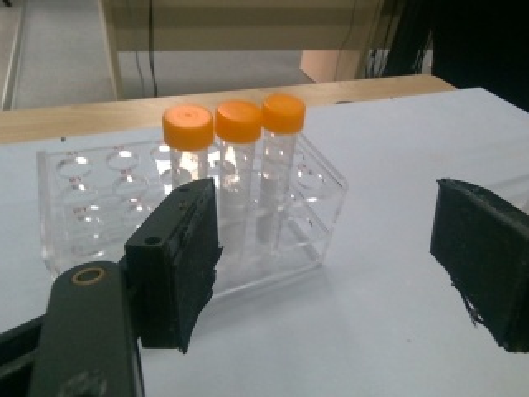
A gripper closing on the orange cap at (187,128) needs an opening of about 2 cm.
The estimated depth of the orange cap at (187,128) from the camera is 14 cm.
